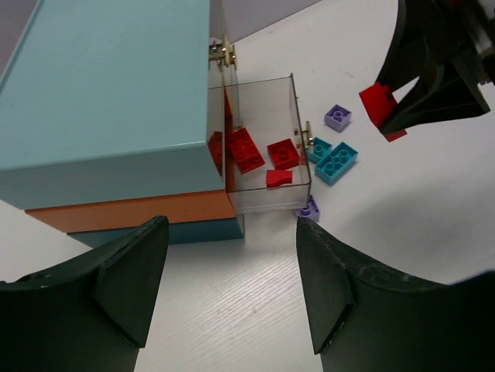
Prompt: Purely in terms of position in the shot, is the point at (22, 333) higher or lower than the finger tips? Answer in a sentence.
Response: The point at (22, 333) is lower in the shot.

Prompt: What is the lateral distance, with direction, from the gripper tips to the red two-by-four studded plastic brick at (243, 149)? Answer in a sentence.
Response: The TCP must translate sideways to align with the red two-by-four studded plastic brick at (243, 149), by 0.006 metres right.

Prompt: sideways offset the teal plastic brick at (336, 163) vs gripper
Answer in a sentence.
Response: Relative to the jaws, the side-to-side position of the teal plastic brick at (336, 163) is 0.149 metres right.

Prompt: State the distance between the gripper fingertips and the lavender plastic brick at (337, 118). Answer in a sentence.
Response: The gap from the gripper tips to the lavender plastic brick at (337, 118) is around 0.412 metres.

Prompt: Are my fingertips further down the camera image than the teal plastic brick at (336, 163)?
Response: Yes.

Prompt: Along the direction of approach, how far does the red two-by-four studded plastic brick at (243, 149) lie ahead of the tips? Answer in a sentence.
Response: Ignoring sideways offset, the red two-by-four studded plastic brick at (243, 149) is ahead of the fingertips along the tool axis by 0.206 metres.

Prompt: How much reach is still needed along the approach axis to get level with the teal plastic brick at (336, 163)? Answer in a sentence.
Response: Measured along the approach axis, the fingertips are short of the teal plastic brick at (336, 163) by 0.247 metres.

